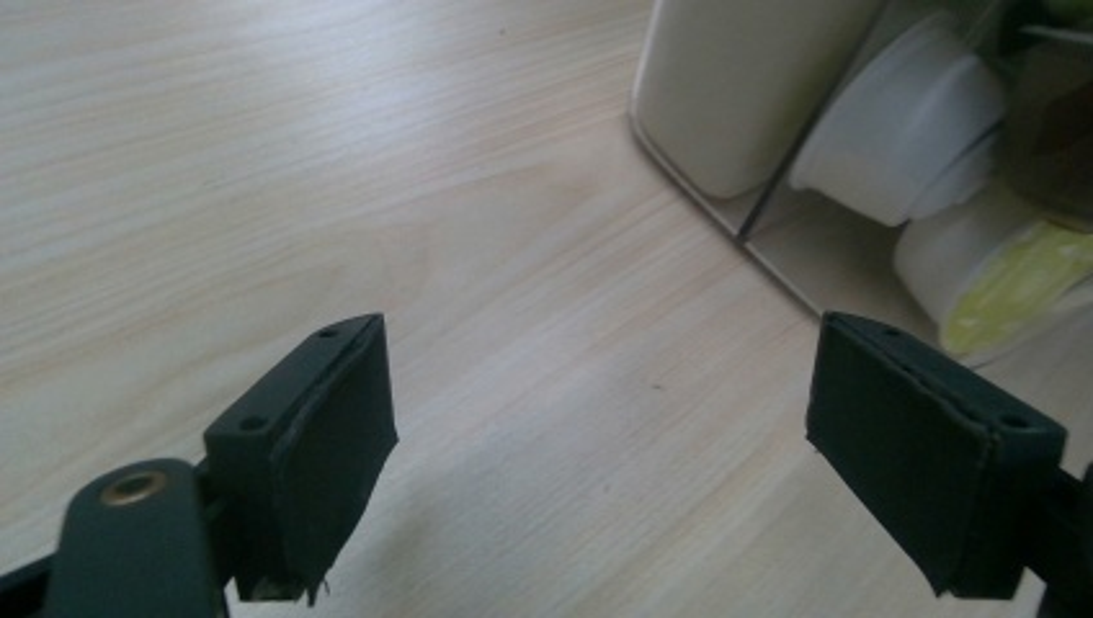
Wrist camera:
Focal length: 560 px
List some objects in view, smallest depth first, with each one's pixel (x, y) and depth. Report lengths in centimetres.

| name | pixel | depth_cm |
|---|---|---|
| white plastic cup | [906, 137] | 13.1 |
| white plastic cup | [991, 274] | 14.1 |
| white plastic container | [723, 88] | 15.6 |
| clear plastic organizer | [831, 256] | 18.1 |

